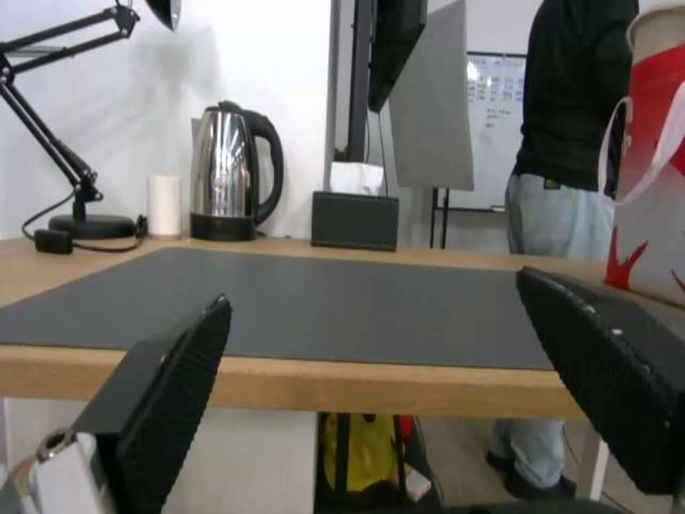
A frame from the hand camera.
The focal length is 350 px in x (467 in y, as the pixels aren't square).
Comparing how far the spot at x=475, y=105 and the spot at x=91, y=342 are from the camera, the nearer is the spot at x=91, y=342.
The z-distance from the camera to the spot at x=409, y=78 is 1.8m.
As for the spot at x=658, y=288 and the spot at x=419, y=98, the farther away is the spot at x=419, y=98.
The z-distance from the camera to the spot at x=499, y=32 is 2.8m.
The spot at x=60, y=270 appears at a camera distance of 0.4m.
